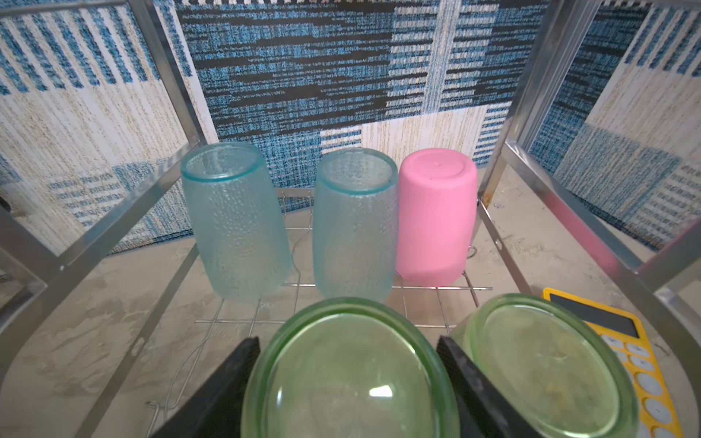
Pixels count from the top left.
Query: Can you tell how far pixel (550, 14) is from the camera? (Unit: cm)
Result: 18.7
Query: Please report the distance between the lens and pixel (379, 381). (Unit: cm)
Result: 7.4
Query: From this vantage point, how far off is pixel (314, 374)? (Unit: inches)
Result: 2.9
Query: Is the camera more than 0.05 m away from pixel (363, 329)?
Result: Yes
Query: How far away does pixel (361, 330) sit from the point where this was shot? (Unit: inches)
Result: 3.3
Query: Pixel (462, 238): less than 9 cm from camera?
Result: No
